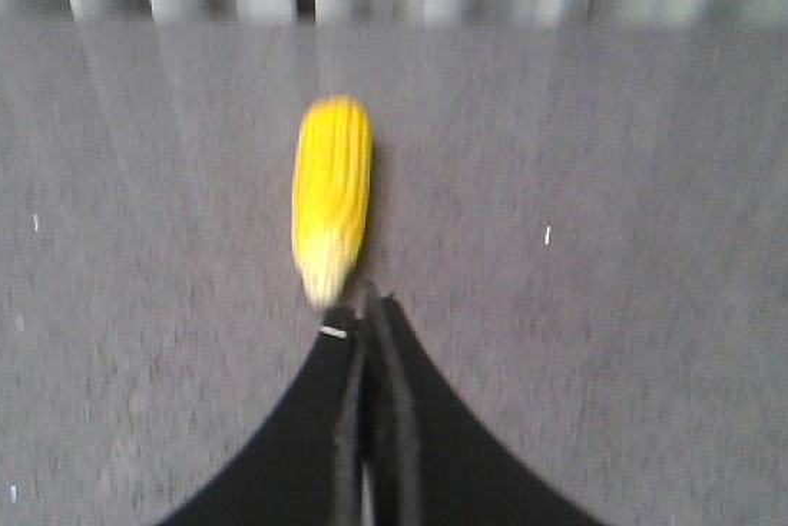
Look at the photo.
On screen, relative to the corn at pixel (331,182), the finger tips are lower.
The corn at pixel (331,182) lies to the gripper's left.
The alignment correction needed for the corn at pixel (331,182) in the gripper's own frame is 0.019m left and 0.091m down.
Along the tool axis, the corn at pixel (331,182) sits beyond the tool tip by 0.304m.
